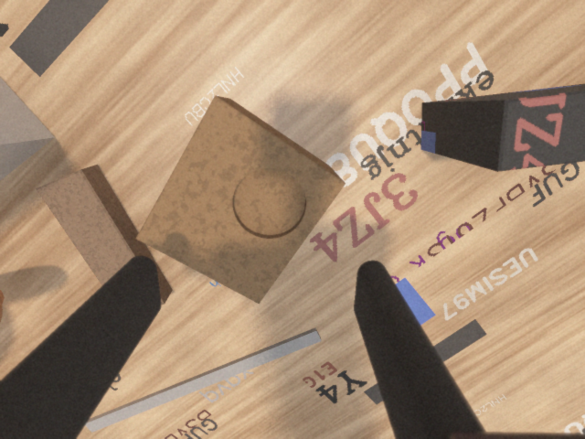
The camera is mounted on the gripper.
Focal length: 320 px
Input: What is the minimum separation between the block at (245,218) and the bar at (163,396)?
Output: 5.6 cm
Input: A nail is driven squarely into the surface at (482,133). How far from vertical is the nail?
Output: 90°
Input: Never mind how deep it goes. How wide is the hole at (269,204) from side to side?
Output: 3.0 cm
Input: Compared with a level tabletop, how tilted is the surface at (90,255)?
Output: 0°
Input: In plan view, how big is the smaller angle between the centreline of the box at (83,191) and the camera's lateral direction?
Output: 69°
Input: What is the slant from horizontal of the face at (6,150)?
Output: 90°
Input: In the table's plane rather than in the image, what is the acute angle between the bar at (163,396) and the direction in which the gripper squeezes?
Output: 26°
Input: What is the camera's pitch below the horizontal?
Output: 71°
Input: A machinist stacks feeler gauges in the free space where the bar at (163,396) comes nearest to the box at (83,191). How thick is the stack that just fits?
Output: 6.2 cm
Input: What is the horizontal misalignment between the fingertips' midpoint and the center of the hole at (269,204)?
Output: 2.1 cm
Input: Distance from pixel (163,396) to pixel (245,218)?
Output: 15.3 cm
